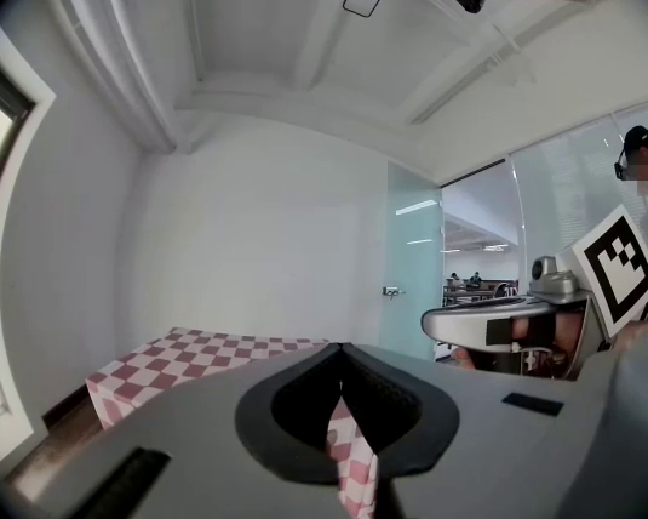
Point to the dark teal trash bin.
I can't tell, because I don't see any dark teal trash bin.
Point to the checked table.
(182,354)
